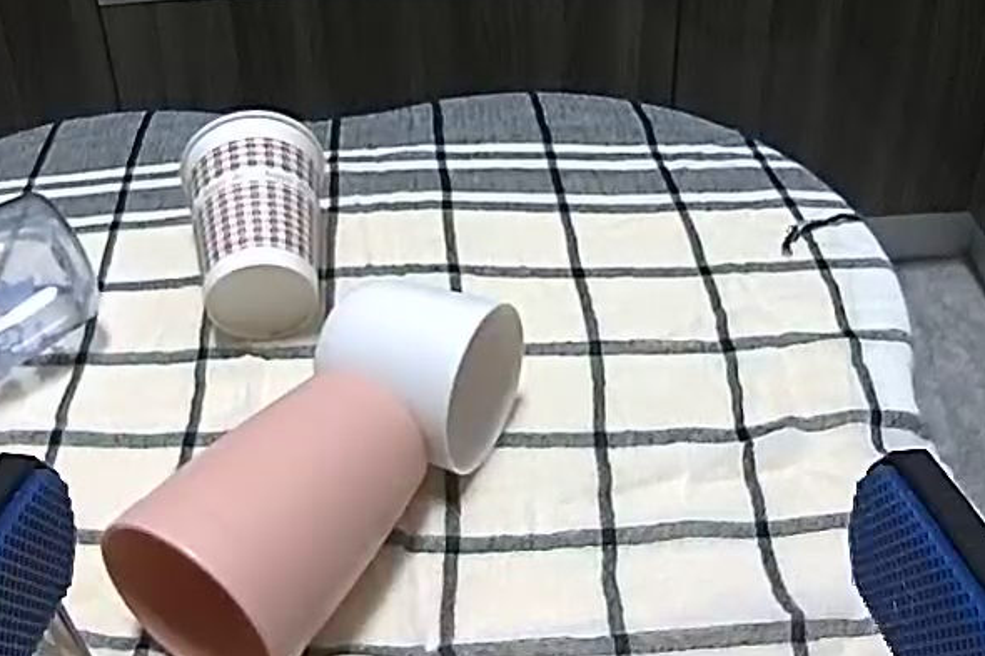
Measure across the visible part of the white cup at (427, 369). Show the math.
Actual size ~ 8.2 cm
Endpoints: (321, 330), (514, 401)
Size in pixels = sqrt((514 - 321)**2 + (401 - 330)**2) = 206 px
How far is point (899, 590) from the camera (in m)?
0.095
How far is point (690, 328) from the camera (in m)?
0.463
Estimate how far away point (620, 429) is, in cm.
41.4
